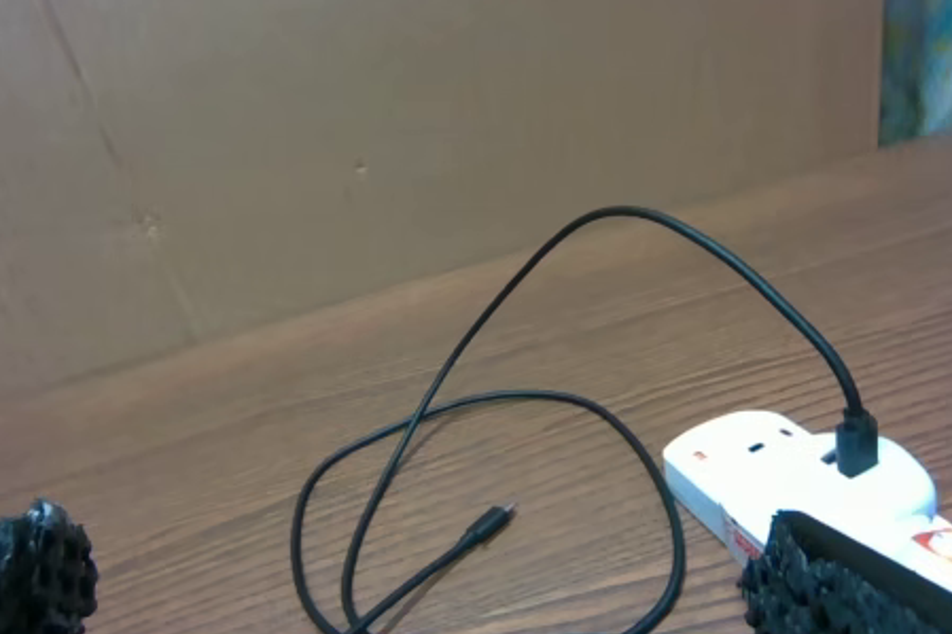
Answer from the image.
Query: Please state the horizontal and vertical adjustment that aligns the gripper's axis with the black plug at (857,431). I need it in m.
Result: Move the gripper 0.160 metres right and 0.083 metres down.
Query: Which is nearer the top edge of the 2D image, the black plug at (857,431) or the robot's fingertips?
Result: The black plug at (857,431) is closer to the top edge than the robot's fingertips.
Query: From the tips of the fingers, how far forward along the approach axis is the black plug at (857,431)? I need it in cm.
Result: Still 14.2 centimetres.
